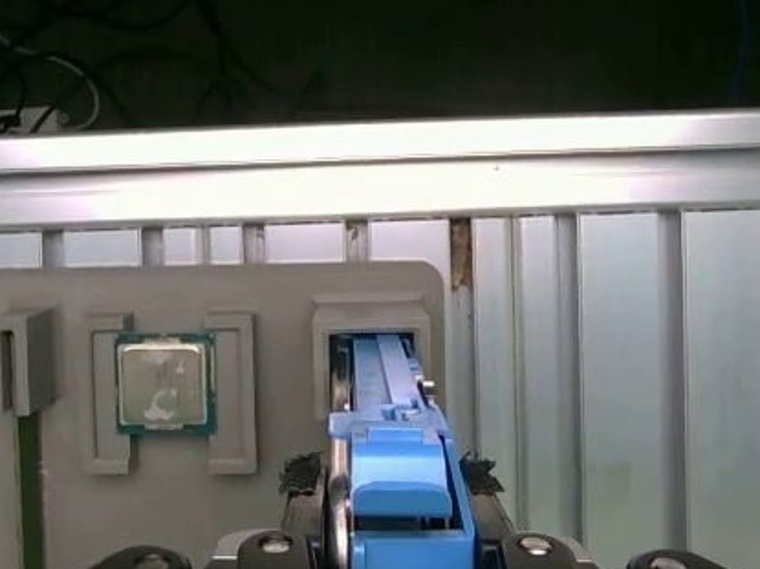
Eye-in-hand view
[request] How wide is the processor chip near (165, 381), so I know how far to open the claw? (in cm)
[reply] 3.6
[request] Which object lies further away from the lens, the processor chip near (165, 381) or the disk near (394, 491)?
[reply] processor chip
